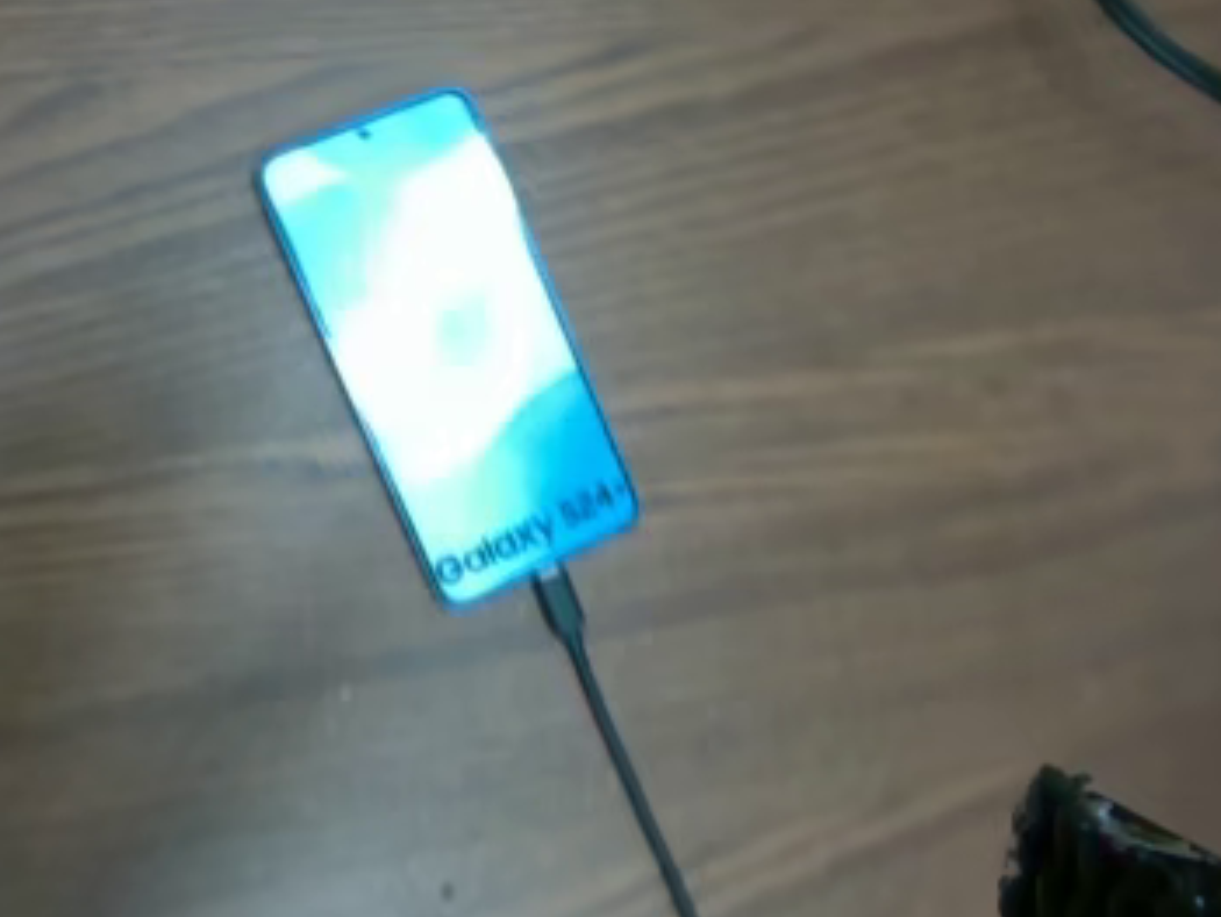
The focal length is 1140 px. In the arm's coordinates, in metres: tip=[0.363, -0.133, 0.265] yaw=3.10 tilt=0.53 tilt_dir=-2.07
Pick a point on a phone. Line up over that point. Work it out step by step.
Phone: at (395, 210)
Where the gripper would land: (265, 556)
Offset right in the image ≈ 0.039 m
Offset up in the image ≈ 0.112 m
Image right, in the arm's axes = (cos(yaw), sin(yaw)) = (cos(3.10), sin(3.10)) = (-0.999, 0.042)
Image up, in the arm's axes = (-sin(yaw), cos(yaw)) = (-0.042, -0.999)
Move = offset right × image right + offset up × image up = 0.039 × (-0.999, 0.042) + 0.112 × (-0.042, -0.999) = (-0.044, -0.110) m
New position = tip + move = (0.363, -0.133) + (-0.044, -0.110) = (0.319, -0.243) m
Length of the move = √((-0.044)² + (-0.110)²) = 0.118 m
Already lined up (within 0.02 m)? 0.118 ≥ 0.02, so no
